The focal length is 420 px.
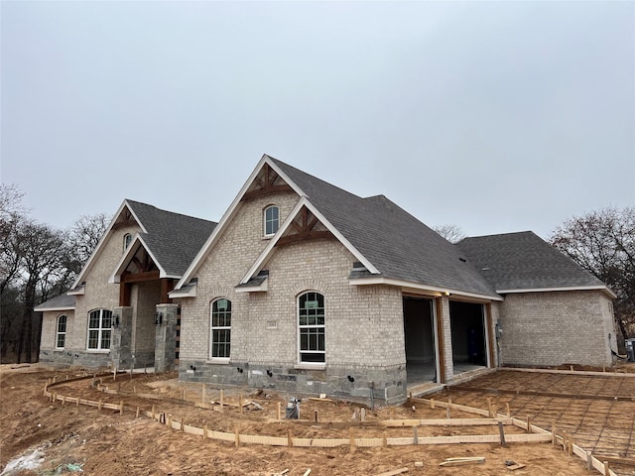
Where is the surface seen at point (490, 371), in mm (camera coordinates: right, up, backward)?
(7309, -5634, -17859)

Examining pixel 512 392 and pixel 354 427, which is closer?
pixel 354 427

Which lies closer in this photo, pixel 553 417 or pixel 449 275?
pixel 553 417

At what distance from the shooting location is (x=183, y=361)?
49.5 ft

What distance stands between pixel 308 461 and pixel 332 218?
22.7ft

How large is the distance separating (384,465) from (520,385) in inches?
373

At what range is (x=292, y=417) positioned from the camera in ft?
30.0

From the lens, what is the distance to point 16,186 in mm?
25547

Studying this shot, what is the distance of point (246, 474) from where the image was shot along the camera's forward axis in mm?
6473

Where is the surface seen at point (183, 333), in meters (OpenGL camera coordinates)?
(-4.87, -3.47, -15.32)

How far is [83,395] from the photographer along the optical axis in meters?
13.1

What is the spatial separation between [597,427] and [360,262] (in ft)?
19.6

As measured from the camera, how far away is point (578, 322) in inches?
727

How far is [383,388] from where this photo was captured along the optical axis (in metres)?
10.4

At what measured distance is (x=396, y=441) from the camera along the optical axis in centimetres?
725

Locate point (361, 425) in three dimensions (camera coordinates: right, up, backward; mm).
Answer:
(878, -3740, -8414)

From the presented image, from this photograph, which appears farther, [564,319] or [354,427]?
[564,319]

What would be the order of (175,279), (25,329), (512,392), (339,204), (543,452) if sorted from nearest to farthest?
(543,452)
(512,392)
(339,204)
(175,279)
(25,329)

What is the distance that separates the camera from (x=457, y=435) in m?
7.61

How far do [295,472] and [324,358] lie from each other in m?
5.27

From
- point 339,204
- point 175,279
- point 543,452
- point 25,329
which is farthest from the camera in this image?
point 25,329

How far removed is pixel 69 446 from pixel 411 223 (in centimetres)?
1608

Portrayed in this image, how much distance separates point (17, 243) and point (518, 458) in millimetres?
37631
